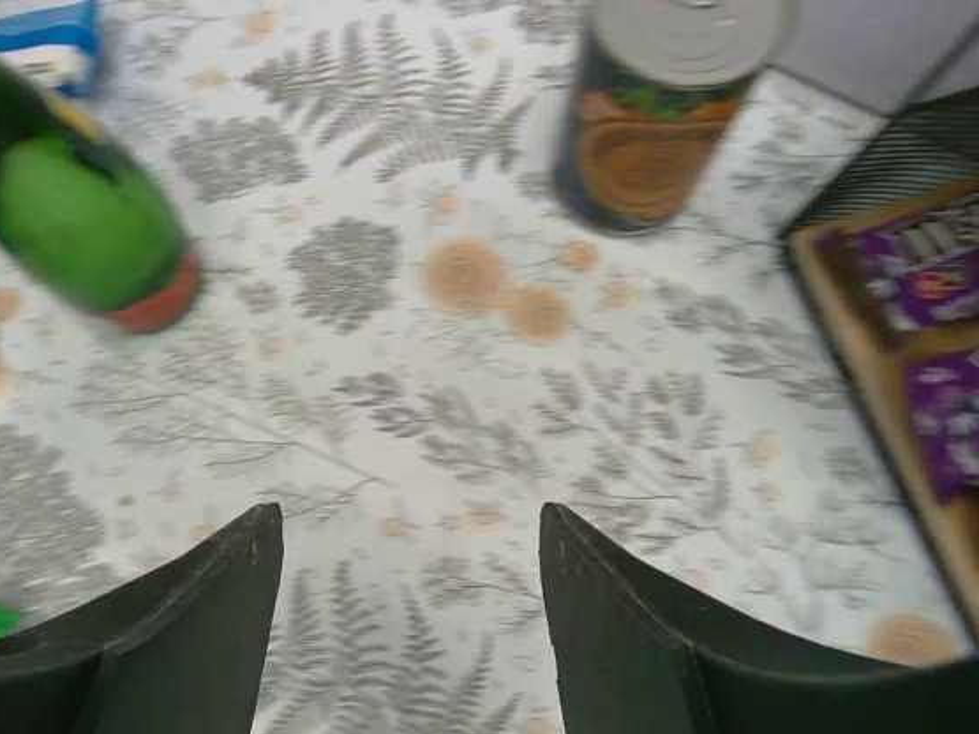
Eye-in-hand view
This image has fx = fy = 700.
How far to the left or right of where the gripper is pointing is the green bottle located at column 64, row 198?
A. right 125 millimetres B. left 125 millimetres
B.

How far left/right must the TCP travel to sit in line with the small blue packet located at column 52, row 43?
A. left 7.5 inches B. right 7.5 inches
A.

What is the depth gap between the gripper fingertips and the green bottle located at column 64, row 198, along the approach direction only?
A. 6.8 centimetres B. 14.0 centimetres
B.

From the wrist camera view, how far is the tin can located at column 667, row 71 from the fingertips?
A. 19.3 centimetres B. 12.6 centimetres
A.

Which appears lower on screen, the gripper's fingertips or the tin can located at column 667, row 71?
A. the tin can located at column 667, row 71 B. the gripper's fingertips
B.

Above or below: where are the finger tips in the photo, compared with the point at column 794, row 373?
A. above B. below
B.

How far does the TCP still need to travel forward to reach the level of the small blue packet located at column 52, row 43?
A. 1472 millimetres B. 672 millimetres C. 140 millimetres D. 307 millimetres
D.

